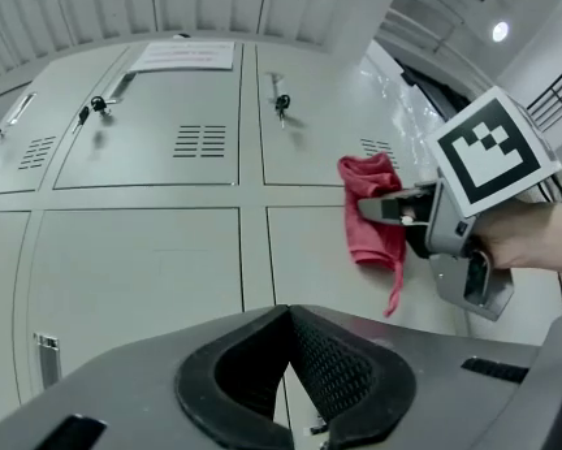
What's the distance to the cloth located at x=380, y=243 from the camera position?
8.1 in.
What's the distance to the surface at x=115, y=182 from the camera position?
7.7 in.
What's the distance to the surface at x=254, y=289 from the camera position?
7.6 in.
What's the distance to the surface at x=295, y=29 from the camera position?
40.3 in.
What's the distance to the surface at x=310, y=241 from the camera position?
8.8 in.
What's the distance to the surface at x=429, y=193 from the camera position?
5.4 in.
